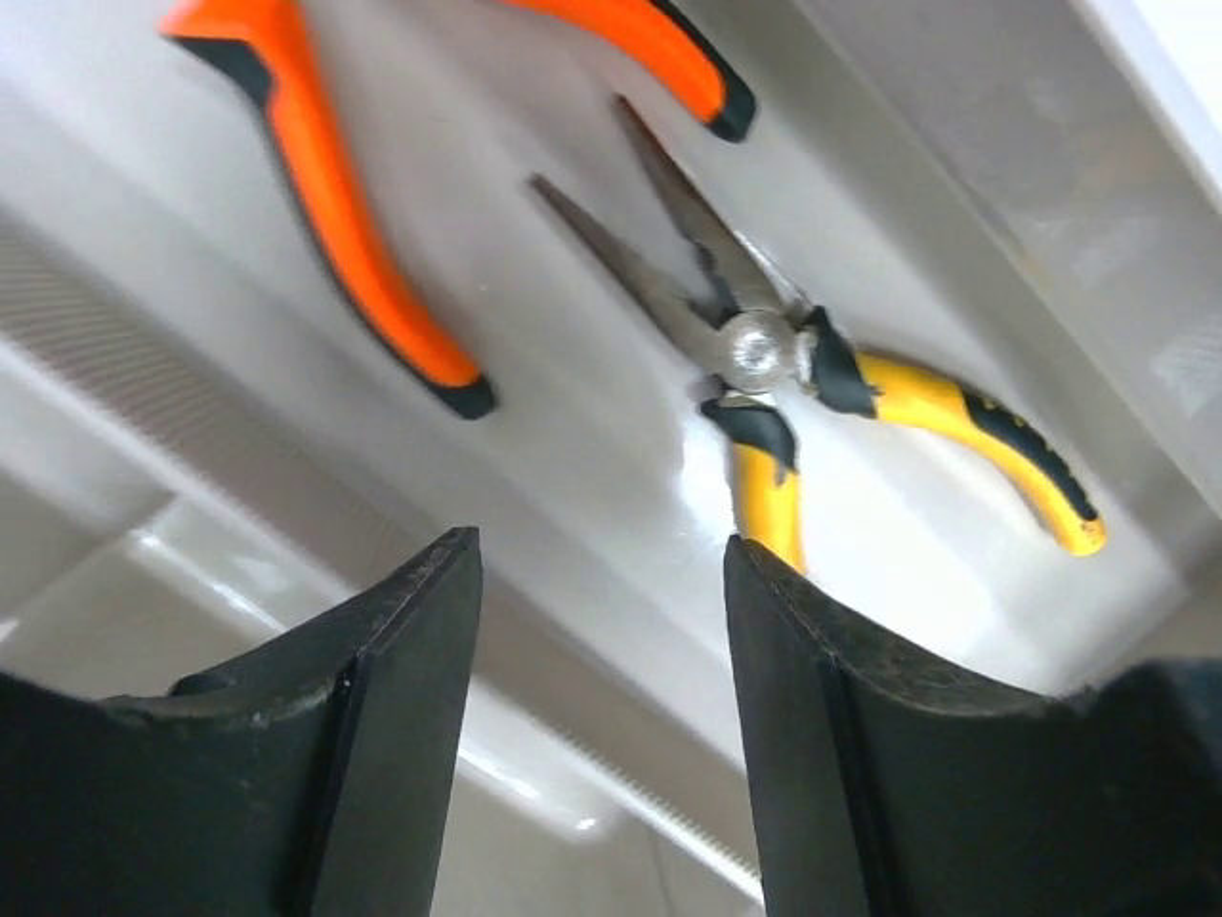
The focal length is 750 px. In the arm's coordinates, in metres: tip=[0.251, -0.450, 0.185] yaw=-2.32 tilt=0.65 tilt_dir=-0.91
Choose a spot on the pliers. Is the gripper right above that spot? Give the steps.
Pliers: pixel (757, 339)
Spot straight below the gripper: (585, 499)
Offset right in the image ≈ 0.038 m
Offset up in the image ≈ 0.040 m
Image right, in the arm's axes = (cos(yaw), sin(yaw)) = (cos(-2.32), sin(-2.32)) = (-0.681, -0.732)
Image up, in the arm's axes = (-sin(yaw), cos(yaw)) = (0.732, -0.681)
Move = offset right × image right + offset up × image up = 0.038 × (-0.681, -0.732) + 0.040 × (0.732, -0.681) = (0.003, -0.055) m
Goal = tip + move = (0.251, -0.450) + (0.003, -0.055) = (0.254, -0.505) m
Distance to move = √(0.003² + (-0.055)²) = 0.055 m
Lined up (within 0.02 m)? 0.055 ≥ 0.02, so no
